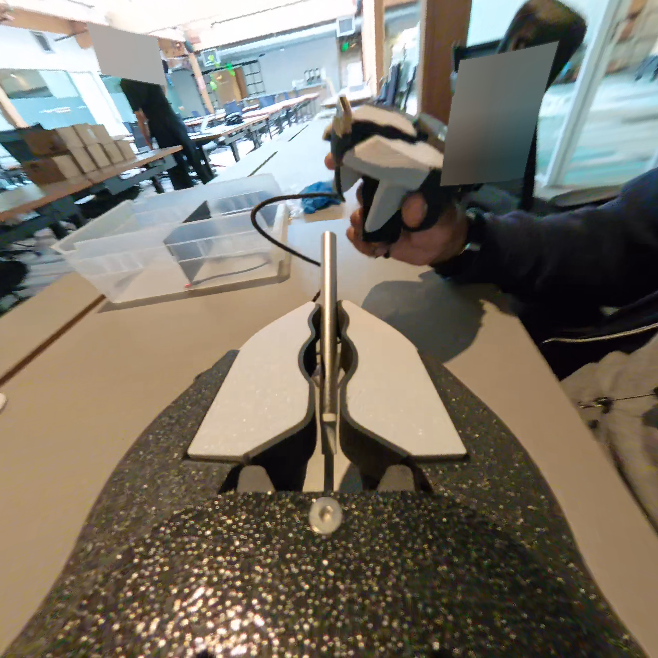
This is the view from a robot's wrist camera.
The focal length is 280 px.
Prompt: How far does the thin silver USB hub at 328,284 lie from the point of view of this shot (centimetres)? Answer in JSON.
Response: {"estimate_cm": 12.4}

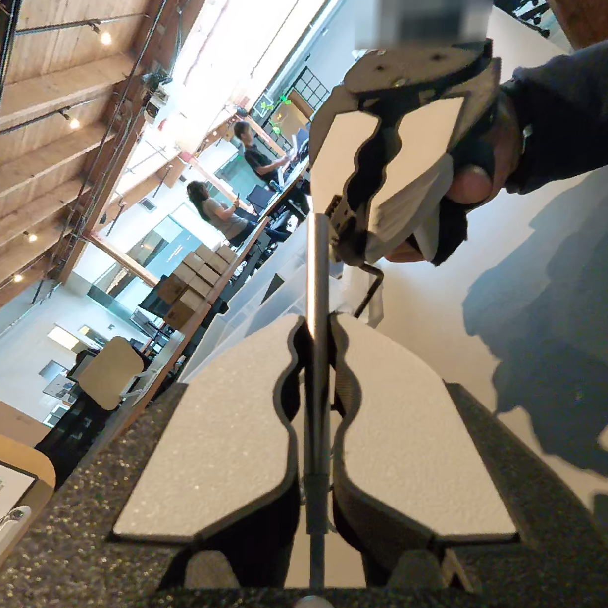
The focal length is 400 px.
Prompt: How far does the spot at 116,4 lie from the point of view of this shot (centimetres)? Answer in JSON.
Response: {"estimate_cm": 531.1}

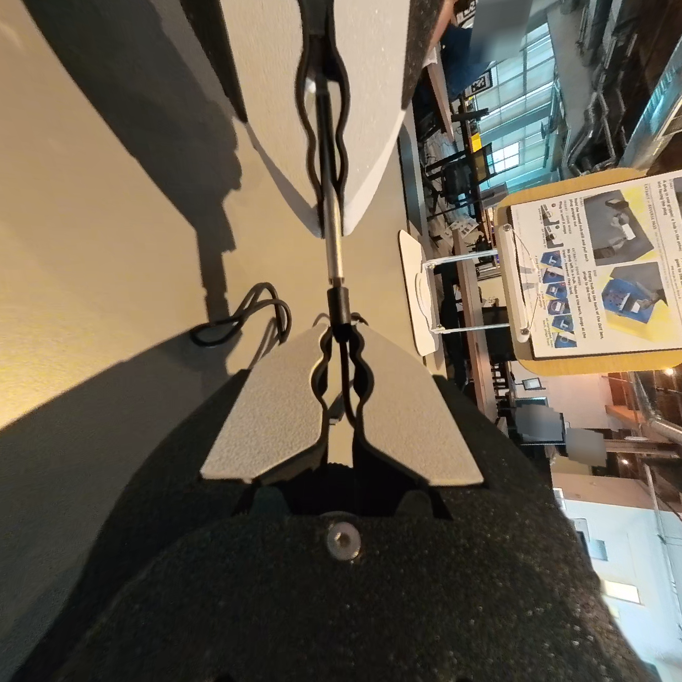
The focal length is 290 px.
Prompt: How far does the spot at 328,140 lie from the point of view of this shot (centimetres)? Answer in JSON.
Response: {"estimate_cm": 12.9}

